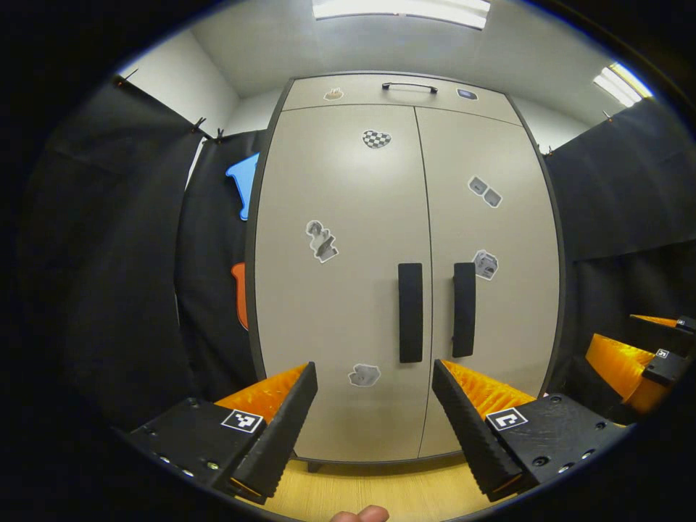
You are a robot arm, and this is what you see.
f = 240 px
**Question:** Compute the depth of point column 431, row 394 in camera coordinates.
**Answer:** Around 27.8 centimetres.

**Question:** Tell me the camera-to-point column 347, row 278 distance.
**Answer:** Around 29.8 centimetres.

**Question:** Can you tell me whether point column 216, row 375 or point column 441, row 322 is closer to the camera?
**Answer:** Point column 441, row 322.

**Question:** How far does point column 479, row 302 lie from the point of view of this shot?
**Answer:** Around 28.3 centimetres.

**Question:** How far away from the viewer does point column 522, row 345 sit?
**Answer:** Around 27.1 centimetres.

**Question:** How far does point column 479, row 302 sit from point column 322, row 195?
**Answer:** Around 27.9 centimetres.

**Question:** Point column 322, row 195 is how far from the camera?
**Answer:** Around 30.6 centimetres.

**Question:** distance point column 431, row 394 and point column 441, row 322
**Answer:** Around 13.2 centimetres.

